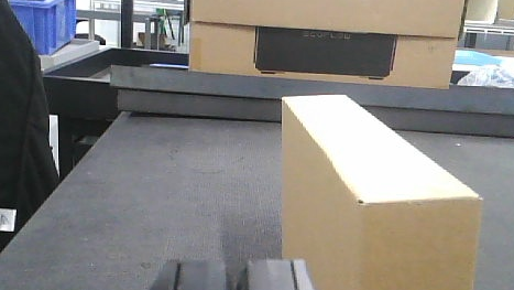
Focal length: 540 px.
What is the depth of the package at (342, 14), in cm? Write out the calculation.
True size ≈ 47.3 cm
Edges: (189, 4), (460, 23)
Apparent size = √((460 - 189)² + (23 - 4)²) = 272 px
Distance = focal length × true size / apparent size = 540 × 47.3 / 272 = 93.9 cm
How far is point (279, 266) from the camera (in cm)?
10.4
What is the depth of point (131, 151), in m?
0.776
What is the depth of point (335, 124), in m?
0.353
